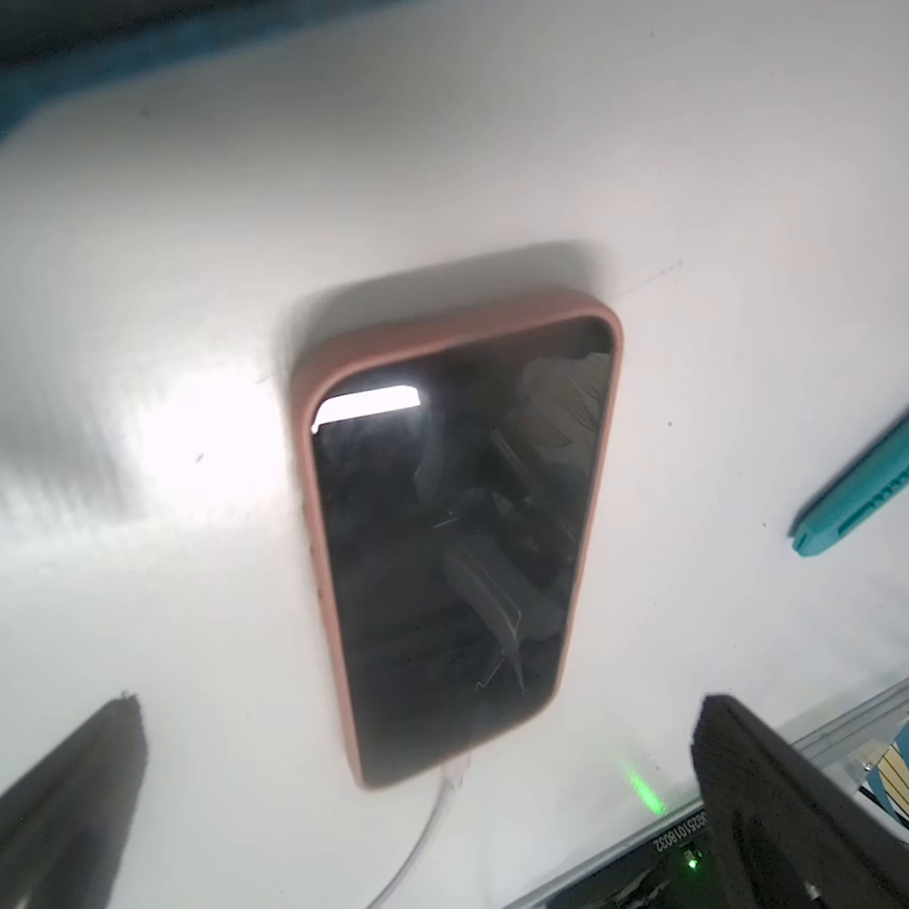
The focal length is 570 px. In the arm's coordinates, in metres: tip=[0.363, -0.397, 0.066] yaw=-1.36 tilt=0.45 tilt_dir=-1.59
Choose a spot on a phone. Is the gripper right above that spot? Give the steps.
Phone: at (450, 543)
Where the gripper would land: (344, 554)
Offset right in the image ~ 0.025 m
Offset up in the image ~ -0.006 m
Image right, in the arm's axes = (cos(yaw), sin(yaw)) = (cos(-1.36), sin(-1.36)) = (0.209, -0.978)
Image up, in the arm's axes = (-sin(yaw), cos(yaw)) = (0.978, 0.209)
Move = offset right * image right + offset up * image up = 0.025 * (0.209, -0.978) + (-0.006) * (0.978, 0.209) = (-0.001, -0.026) m
New position = tip + move = (0.363, -0.397) + (-0.001, -0.026) = (0.362, -0.423) m
Distance to move = sqrt((-0.001)**2 + (-0.026)**2) = 0.026 m
Lined up (within 0.02 m)? 0.026 >= 0.02, so no
